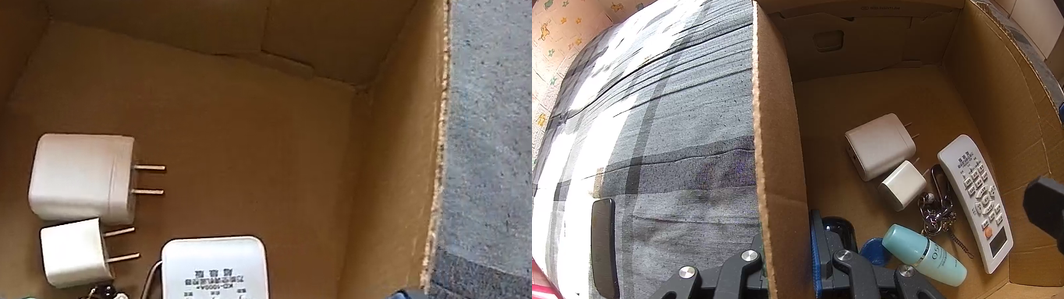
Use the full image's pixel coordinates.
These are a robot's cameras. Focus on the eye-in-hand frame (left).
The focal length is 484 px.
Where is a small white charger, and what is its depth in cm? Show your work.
Position in the image: (72, 254)
Edges: (84, 220), (95, 282)
Size in pixels = sqrt((95 - 84)**2 + (282 - 220)**2) = 63 px
True size ~ 2.9 cm
Depth = focal length * true size / size in pixels = 484 * 2.9 / 63 = 22.3 cm
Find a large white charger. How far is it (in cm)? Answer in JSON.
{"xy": [85, 177], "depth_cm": 22.6}
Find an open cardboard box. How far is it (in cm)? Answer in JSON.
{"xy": [431, 123], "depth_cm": 15.3}
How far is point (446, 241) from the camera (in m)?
0.24
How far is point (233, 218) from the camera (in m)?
0.25
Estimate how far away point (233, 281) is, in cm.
20.8
